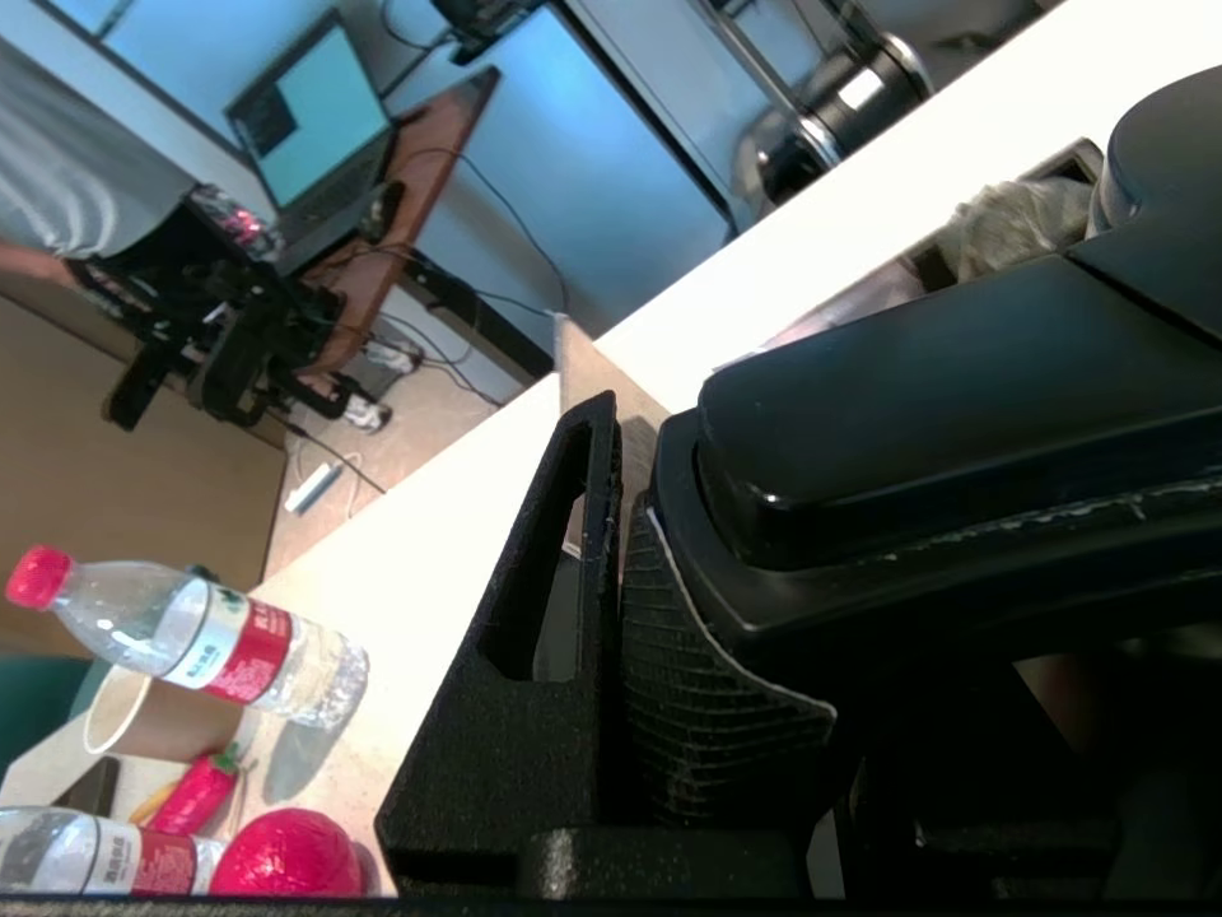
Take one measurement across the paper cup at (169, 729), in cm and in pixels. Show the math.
Physical size ≈ 10.3 cm
Edges: (90, 705), (225, 746)
Size in pixels = √((225 - 90)² + (746 - 705)²) = 141 px
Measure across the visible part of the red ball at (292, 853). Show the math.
Physical size ≈ 6.8 cm
Edges: (223, 853), (355, 853)
Size in pixels = 355 - 223 = 132 px
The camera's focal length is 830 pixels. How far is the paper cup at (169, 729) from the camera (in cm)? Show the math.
Distance = focal length × physical size / size in pixels = 830 × 10.3 / 141 = 60.6 cm
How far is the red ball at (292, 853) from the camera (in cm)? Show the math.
Distance = focal length × physical size / size in pixels = 830 × 6.8 / 132 = 42.8 cm
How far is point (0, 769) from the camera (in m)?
1.380
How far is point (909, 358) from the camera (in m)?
0.078
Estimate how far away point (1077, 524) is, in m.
0.063
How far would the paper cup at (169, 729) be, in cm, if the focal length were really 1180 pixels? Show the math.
Distance = focal length × physical size / size in pixels = 1180 × 10.3 / 141 = 86.2 cm
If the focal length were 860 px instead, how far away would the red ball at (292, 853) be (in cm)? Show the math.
Distance = focal length × physical size / size in pixels = 860 × 6.8 / 132 = 44.3 cm
